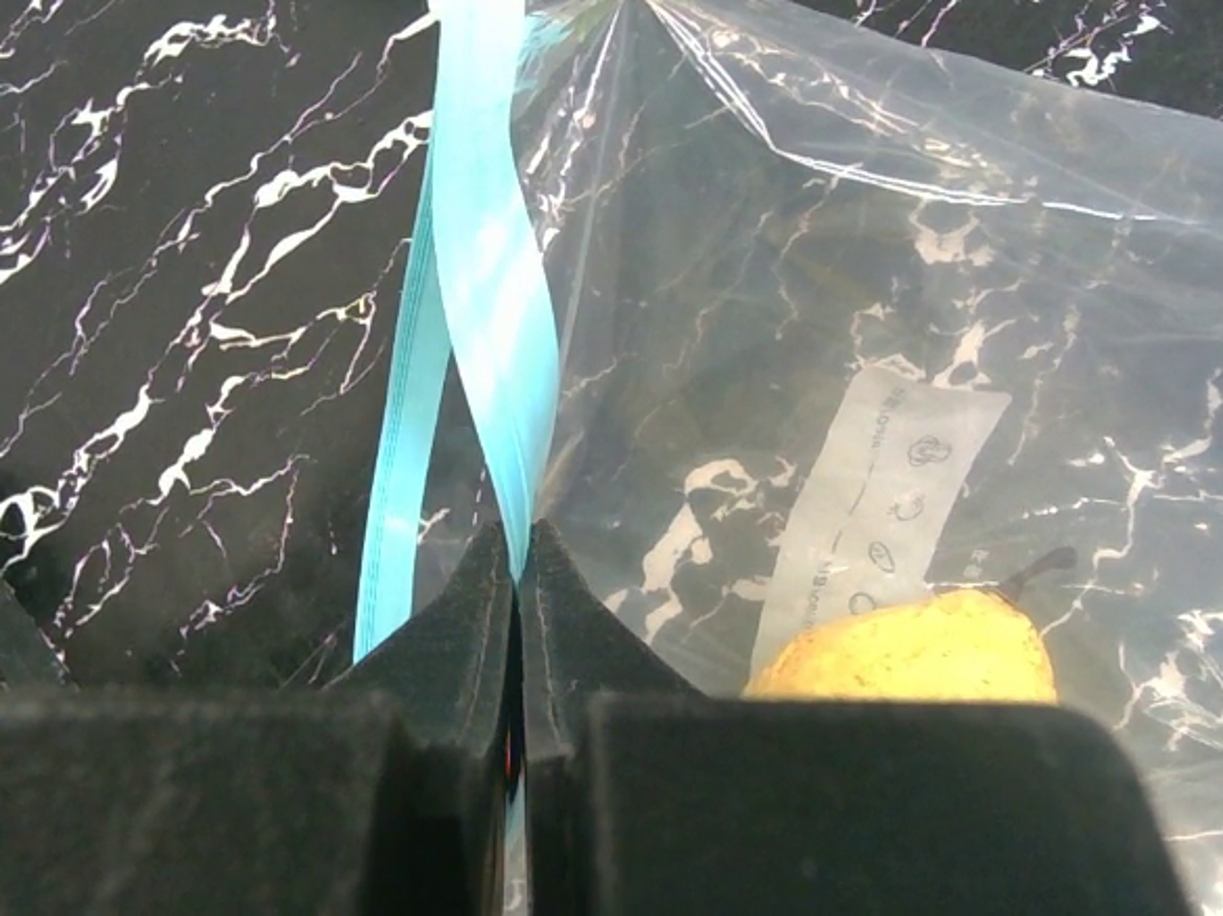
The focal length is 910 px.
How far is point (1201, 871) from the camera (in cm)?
23.3
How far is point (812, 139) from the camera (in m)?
0.314
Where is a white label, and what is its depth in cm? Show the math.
Location: (912, 429)
Edges: (797, 497), (932, 554)
Span in pixels = sqrt((932 - 797)^2 + (554 - 497)^2) = 147 px
Actual span: about 4.3 cm
Distance from the camera = focal length * actual span / span in pixels = 910 * 4.3 / 147 = 26.6 cm
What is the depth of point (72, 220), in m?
0.396
